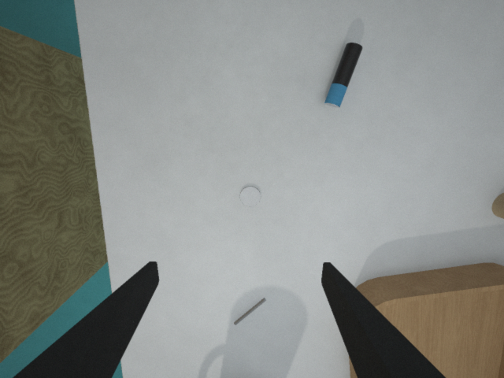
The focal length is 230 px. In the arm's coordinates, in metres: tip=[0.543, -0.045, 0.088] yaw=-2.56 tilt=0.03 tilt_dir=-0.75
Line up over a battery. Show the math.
Battery: pixel (343, 74)
Going straight down, the gripper lands at: (246, 200)
Offset right in the picture ≈ 0.083 m
Offset up in the picture ≈ 0.118 m
Picture right, in the arm's axes = (cos(yaw), sin(yaw)) = (cos(-2.56), sin(-2.56)) = (-0.836, -0.549)
Picture up, in the arm's axes = (-sin(yaw), cos(yaw)) = (0.549, -0.836)
Move = offset right * picture right + offset up * picture up = 0.083 * (-0.836, -0.549) + 0.118 * (0.549, -0.836) = (-0.005, -0.144) m
Goal = tip + move = (0.543, -0.045) + (-0.005, -0.144) = (0.538, -0.189) m
Distance to move = sqrt((-0.005)^2 + (-0.144)^2) = 0.144 m
Already lined up (within 0.02 m)? 0.144 >= 0.02, so no
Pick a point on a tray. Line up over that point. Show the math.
Tray: pixel (449, 321)
Going straight down, the gripper lands at: (246, 200)
Offset right in the picture ≈ 0.245 m
Offset up in the picture ≈ -0.152 m
Picture right, in the arm's axes = (cos(yaw), sin(yaw)) = (cos(-2.56), sin(-2.56)) = (-0.836, -0.549)
Picture up, in the arm's axes = (-sin(yaw), cos(yaw)) = (0.549, -0.836)
Move = offset right * picture right + offset up * picture up = 0.245 * (-0.836, -0.549) + (-0.152) * (0.549, -0.836) = (-0.288, -0.007) m
Goal = tip + move = (0.543, -0.045) + (-0.288, -0.007) = (0.255, -0.052) m
Distance to move = sqrt((-0.288)^2 + (-0.007)^2) = 0.288 m
Already lined up (within 0.02 m)? 0.288 >= 0.02, so no
